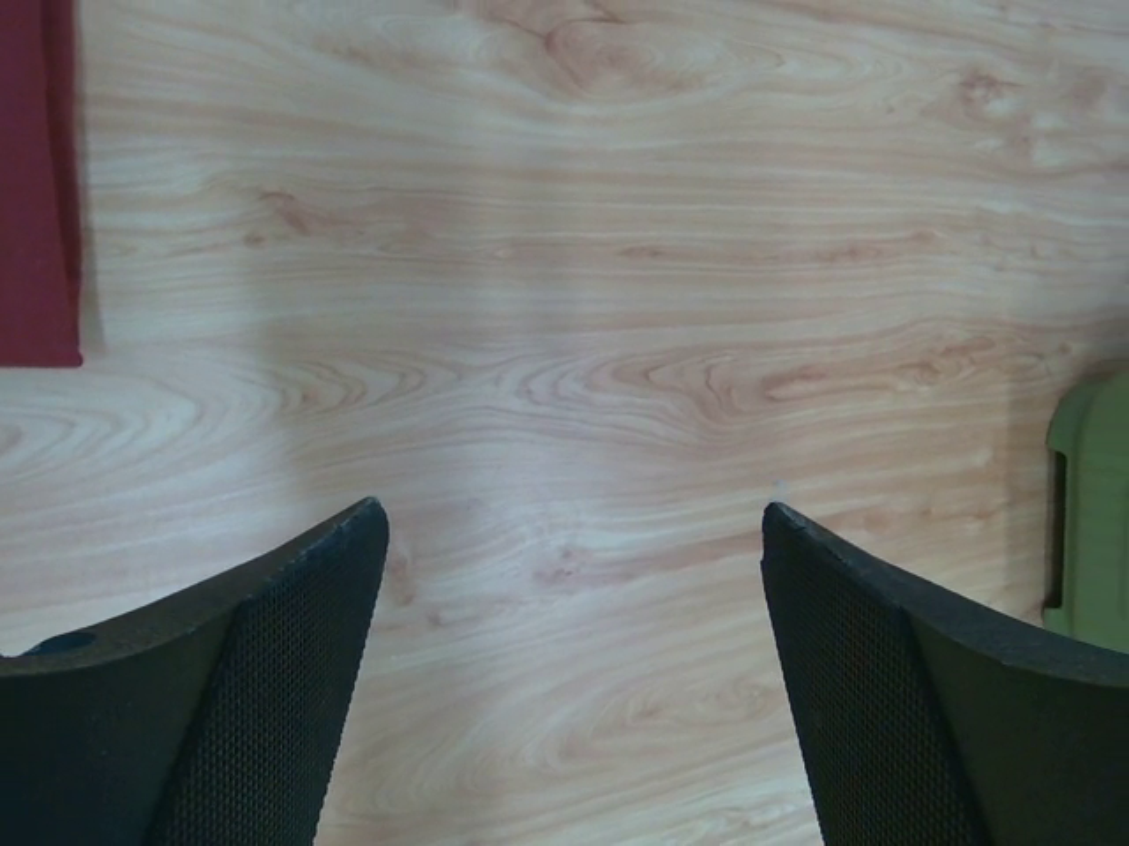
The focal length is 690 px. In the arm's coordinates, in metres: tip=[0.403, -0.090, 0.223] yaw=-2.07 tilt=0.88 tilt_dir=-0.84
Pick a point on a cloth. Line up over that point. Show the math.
Cloth: pixel (41, 228)
Spot straight below the gripper: (413, 450)
Offset right in the image ≈ -0.139 m
Offset up in the image ≈ 0.085 m
Image right, in the arm's axes = (cos(yaw), sin(yaw)) = (cos(-2.07), sin(-2.07)) = (-0.479, -0.878)
Image up, in the arm's axes = (-sin(yaw), cos(yaw)) = (0.878, -0.479)
Move = offset right × image right + offset up × image up = -0.139 × (-0.479, -0.878) + 0.085 × (0.878, -0.479) = (0.141, 0.081) m
Target = tip + move = (0.403, -0.090) + (0.141, 0.081) = (0.544, -0.009) m
Distance to move = √(0.141² + 0.081²) = 0.163 m
Lined up to begin with (within 0.02 m)? 0.163 ≥ 0.02, so no
